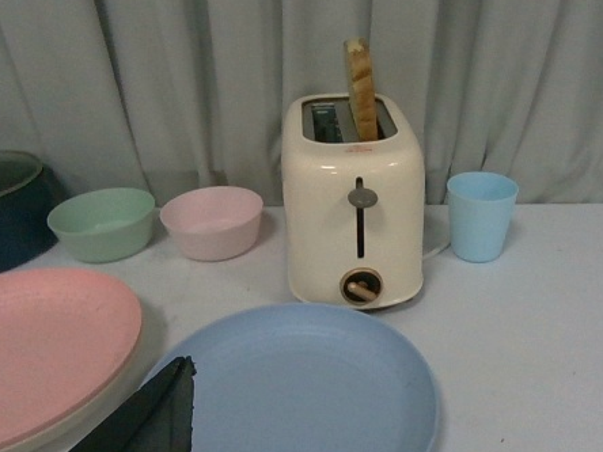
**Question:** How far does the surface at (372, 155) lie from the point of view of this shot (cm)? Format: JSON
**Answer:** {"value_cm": 46.5}

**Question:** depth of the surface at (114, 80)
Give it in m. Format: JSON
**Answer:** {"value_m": 0.671}

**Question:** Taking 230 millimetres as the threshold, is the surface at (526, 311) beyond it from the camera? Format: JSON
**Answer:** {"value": true}

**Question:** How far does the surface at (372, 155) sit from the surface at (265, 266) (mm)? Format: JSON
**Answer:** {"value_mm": 215}

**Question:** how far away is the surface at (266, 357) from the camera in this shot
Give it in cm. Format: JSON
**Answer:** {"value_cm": 48.0}

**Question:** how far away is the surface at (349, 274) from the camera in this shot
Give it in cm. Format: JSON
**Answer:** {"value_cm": 49.3}

